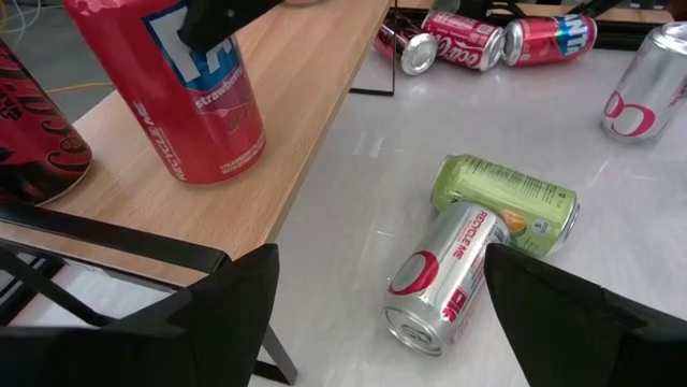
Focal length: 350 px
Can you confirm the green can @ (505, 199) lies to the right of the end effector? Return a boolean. True
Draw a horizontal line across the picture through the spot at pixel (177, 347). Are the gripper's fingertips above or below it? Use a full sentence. The gripper's fingertips appear above the spot at pixel (177, 347) in the picture.
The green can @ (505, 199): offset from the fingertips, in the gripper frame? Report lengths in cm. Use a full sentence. The TCP reaches the green can @ (505, 199) after a tool-frame translation of 12.9 centimetres to the right, 5.1 centimetres down and 19.0 centimetres forward.
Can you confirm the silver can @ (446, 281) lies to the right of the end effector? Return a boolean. True
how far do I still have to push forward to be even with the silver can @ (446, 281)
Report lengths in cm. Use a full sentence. To be level with the silver can @ (446, 281), the gripper must still advance 12.0 centimetres.
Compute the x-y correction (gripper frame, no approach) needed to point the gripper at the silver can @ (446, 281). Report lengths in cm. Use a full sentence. To line the gripper up with the silver can @ (446, 281) in its own frame, it should move 6.2 centimetres to the right and 8.8 centimetres down.
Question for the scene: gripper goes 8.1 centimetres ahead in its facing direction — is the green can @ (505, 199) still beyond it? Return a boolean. True
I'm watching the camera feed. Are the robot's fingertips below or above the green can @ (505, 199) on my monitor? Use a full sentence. In the frame, the robot's fingertips are below the green can @ (505, 199).
